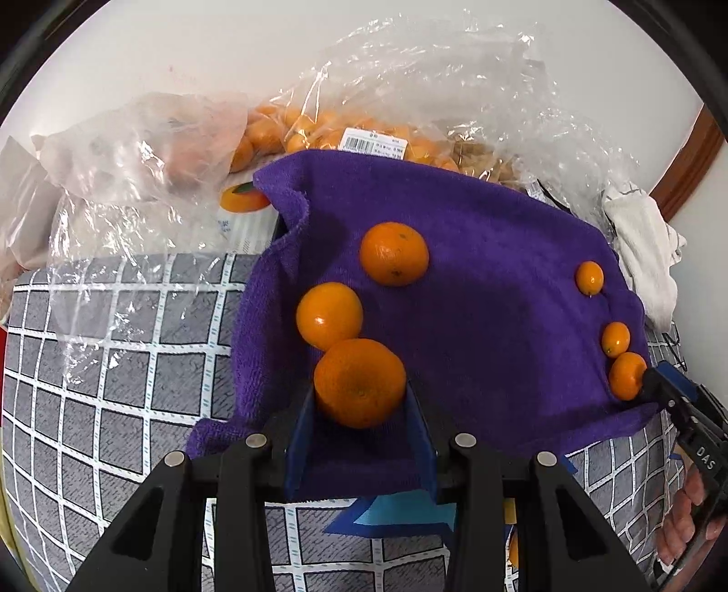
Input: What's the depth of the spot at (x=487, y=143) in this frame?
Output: About 0.231 m.
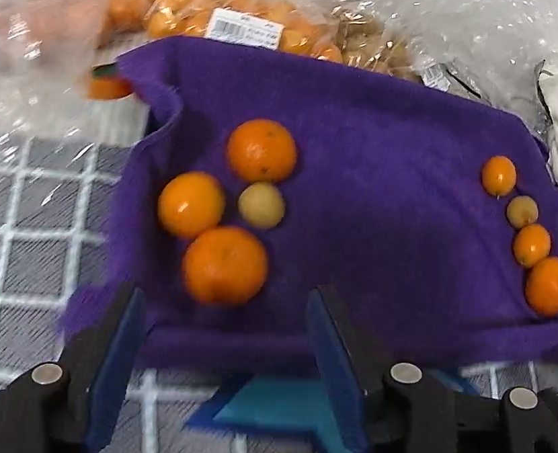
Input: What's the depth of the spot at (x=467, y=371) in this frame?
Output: About 0.232 m.
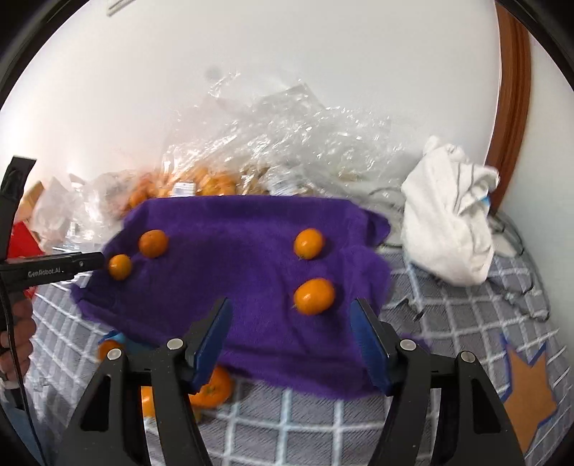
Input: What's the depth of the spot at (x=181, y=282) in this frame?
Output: About 0.232 m.
